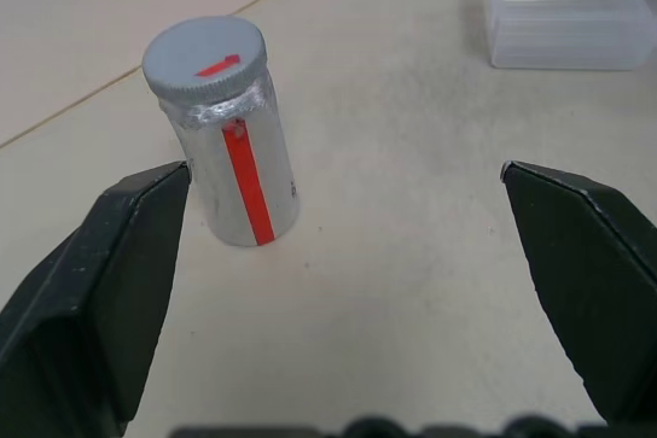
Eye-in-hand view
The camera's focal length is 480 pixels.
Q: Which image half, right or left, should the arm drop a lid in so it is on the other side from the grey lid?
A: Right.
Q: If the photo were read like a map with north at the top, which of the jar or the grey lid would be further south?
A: The jar.
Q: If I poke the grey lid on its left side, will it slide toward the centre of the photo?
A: Yes.
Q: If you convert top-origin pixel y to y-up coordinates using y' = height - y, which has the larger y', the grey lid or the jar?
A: The grey lid.
